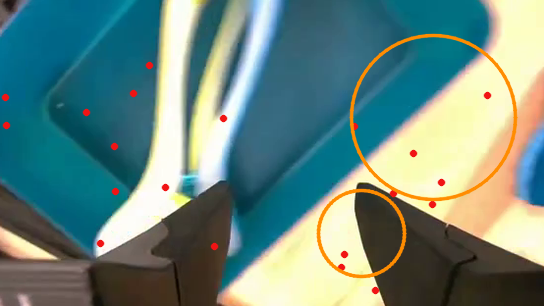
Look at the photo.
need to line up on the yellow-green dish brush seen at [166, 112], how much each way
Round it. 7 cm to the left, 1 cm up
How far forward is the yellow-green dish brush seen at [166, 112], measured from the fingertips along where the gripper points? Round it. 9 cm
